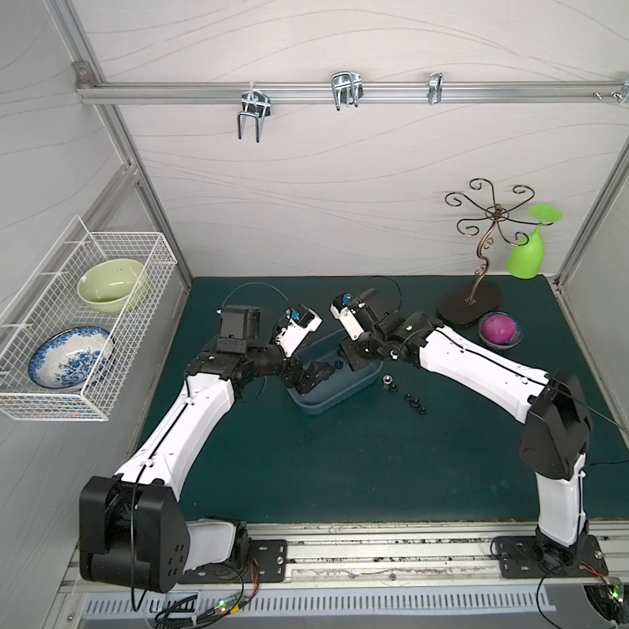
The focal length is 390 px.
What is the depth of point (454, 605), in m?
0.711
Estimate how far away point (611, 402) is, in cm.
101.8
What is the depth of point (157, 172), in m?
0.988
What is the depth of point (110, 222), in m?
0.836
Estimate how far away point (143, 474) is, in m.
0.430
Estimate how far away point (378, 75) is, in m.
0.809
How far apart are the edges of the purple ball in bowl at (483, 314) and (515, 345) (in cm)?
11.8
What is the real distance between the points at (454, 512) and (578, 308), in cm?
74.8
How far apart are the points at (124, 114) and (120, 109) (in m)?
0.014
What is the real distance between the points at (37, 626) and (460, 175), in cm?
125.5
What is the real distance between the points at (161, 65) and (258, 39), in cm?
20.8
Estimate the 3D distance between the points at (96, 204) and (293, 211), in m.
0.458
